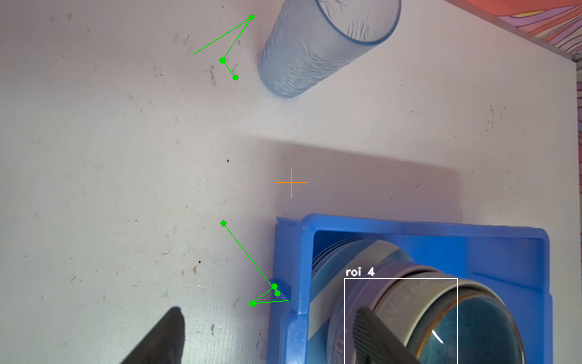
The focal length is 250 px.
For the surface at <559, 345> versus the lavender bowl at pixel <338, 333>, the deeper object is the surface at <559, 345>.
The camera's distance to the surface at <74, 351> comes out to 213 millimeters.
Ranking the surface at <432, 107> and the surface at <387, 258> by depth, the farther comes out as the surface at <432, 107>.
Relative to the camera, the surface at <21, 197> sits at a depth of 201 millimeters.
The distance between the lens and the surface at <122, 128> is 236 millimeters.
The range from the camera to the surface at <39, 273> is 205 millimeters.
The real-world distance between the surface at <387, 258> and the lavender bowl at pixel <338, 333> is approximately 120 millimeters.
